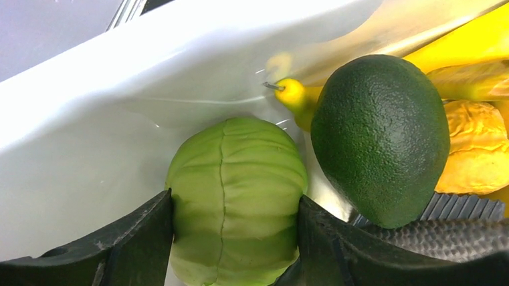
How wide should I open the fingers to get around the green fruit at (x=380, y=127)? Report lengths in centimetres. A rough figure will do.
about 6 centimetres
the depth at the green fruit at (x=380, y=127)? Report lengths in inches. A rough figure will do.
about 5 inches
